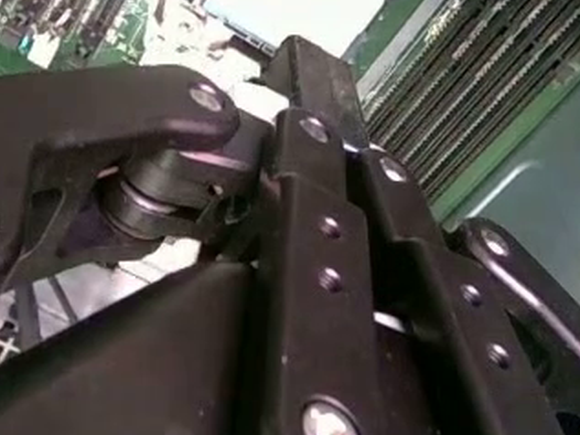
Compare the depth of point (x=434, y=125) and point (x=425, y=209); which is closer to the camera?
point (x=425, y=209)

Guess how far point (x=491, y=141) is from the lens. Round it.
10 in

Guess how far point (x=139, y=309) is from the lens. Round it.
3 in

